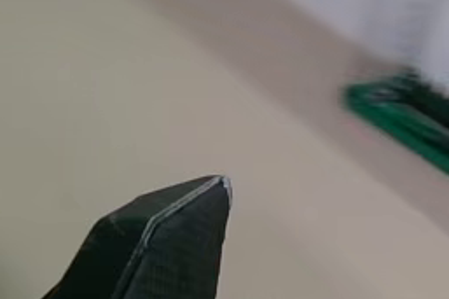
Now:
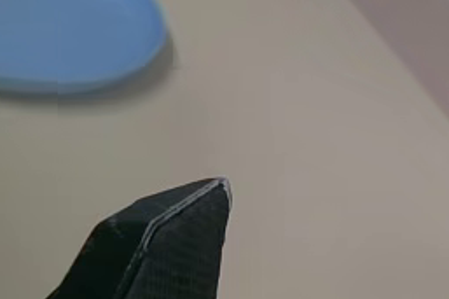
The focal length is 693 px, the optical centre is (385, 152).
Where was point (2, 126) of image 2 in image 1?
out of view
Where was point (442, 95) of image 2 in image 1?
[239, 61]
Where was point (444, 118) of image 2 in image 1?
[244, 82]
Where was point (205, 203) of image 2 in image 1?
on the gripper
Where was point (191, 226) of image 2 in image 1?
on the gripper
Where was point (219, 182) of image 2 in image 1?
on the gripper
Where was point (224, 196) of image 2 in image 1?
on the gripper
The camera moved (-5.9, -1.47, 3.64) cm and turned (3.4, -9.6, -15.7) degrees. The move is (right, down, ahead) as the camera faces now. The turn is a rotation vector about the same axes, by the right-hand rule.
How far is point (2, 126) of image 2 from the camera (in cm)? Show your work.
Match in image 1: out of view, so can't triangulate
Depth by eye ≈ 36.2 cm
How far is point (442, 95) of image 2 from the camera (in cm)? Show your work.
Match in image 1: (239, 61)
Lens distortion: small
With the camera's turn undone = (239, 61) rotated by (-3.4, 9.6, 15.7) degrees = (380, 84)
Disparity in x = 380 - 442 = -62 px
Pixels from centre = 380 - 385 = -5 px
Depth = (focal length * move right - pixels from centre * move ahead) / disparity = (693 * (-5.9) - (-5) * 3.64) / (-62) = (-4088.7 - (-18.2)) / (-62) = -4070.5 / (-62) = 65.7 cm
